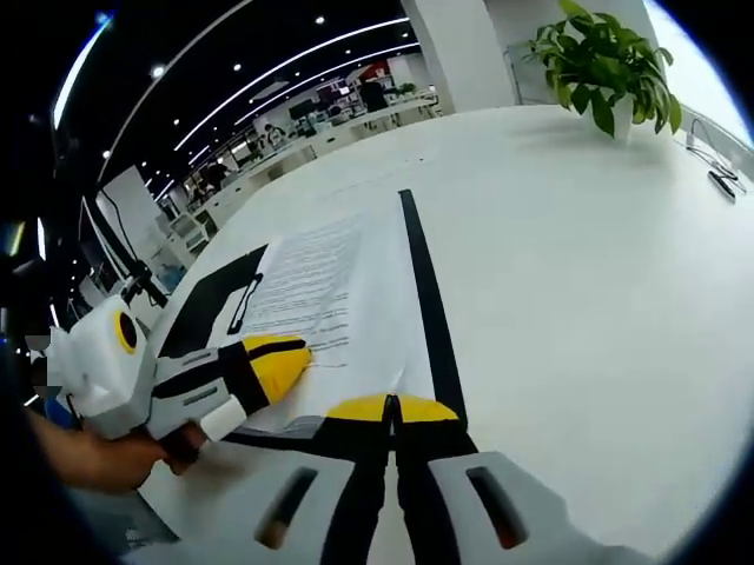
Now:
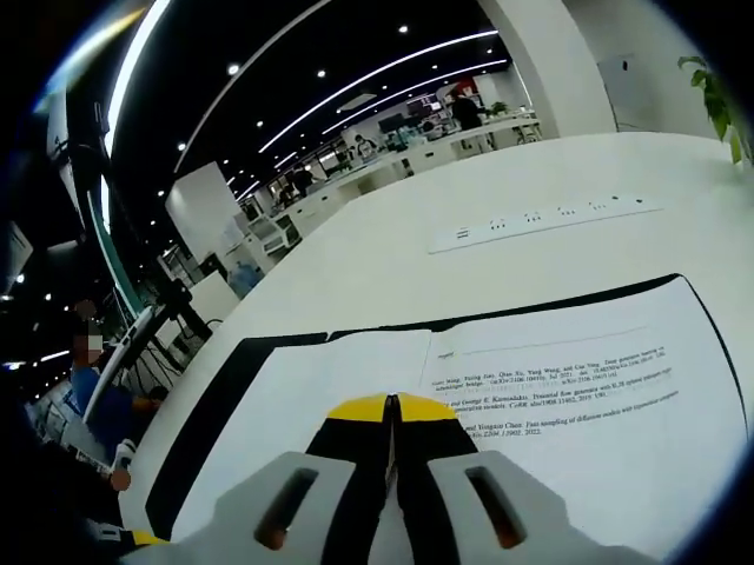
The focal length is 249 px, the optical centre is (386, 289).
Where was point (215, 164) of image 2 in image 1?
[134, 168]
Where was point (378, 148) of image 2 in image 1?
[288, 135]
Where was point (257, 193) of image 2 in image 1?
[172, 193]
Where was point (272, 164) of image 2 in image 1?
[187, 160]
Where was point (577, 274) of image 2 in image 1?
[354, 201]
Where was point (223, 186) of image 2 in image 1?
[143, 189]
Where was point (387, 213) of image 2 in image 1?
[282, 193]
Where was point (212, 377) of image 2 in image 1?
[180, 307]
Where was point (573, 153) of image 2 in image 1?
[419, 133]
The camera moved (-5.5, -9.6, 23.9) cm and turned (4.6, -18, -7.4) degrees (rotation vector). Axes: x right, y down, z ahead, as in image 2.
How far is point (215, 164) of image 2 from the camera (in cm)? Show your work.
In image 1: (134, 168)
Lens distortion: too large to triangulate
Estimated depth ≈ 355.6 cm
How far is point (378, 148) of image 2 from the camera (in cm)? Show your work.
In image 1: (288, 135)
Lens distortion: too large to triangulate
Estimated depth ≈ 512.1 cm
